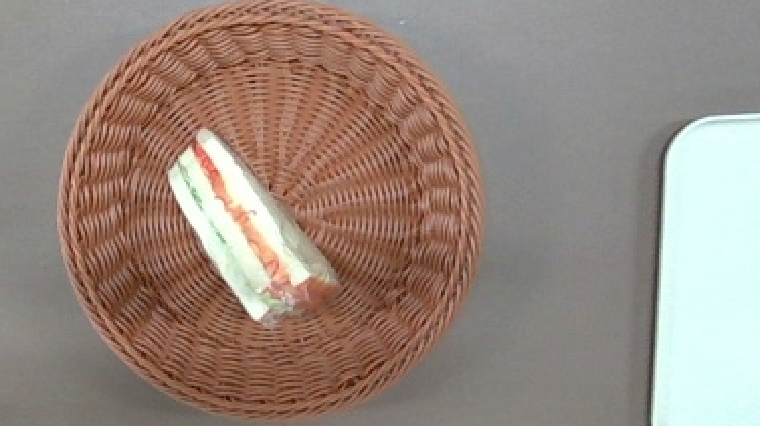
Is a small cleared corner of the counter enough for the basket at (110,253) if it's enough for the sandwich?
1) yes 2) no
2
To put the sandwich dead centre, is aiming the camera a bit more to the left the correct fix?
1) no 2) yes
2
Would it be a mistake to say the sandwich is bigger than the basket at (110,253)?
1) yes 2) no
1
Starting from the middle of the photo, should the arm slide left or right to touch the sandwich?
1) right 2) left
2
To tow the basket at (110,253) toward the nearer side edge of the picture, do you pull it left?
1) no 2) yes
2
